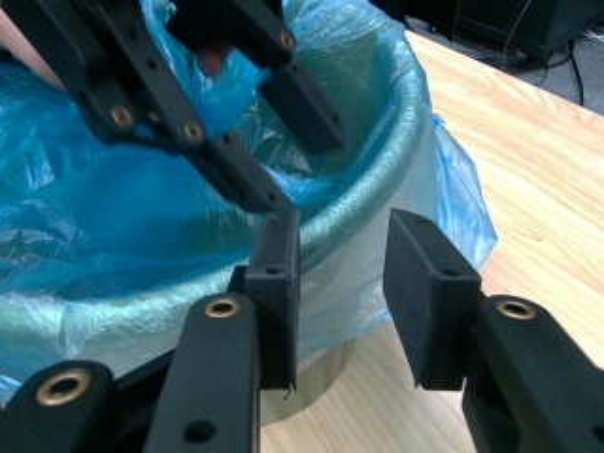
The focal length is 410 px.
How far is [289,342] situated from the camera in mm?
80

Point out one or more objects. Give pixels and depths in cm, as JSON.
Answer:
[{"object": "bin", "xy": [333, 363], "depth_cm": 28.6}]

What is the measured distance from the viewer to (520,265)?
1.066 ft

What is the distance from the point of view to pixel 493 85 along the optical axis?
19.15 inches

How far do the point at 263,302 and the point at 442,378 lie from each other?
0.128ft

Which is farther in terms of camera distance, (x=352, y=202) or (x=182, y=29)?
(x=182, y=29)

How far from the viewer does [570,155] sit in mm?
397

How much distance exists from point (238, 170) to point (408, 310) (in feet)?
0.266

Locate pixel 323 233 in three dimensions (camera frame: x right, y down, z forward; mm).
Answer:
(7, 2, 139)

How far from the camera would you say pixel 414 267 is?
0.086m

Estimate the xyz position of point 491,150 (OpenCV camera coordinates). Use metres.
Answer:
(0.193, -0.078, 0.415)

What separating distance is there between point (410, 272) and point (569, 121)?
1.463ft

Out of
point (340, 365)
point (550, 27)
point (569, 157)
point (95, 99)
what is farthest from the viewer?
point (550, 27)

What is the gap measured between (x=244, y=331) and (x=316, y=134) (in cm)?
12.8

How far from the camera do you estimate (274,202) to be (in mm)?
153

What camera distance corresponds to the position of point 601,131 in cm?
41.4

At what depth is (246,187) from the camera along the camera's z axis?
0.491ft

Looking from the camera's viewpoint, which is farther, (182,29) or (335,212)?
(182,29)
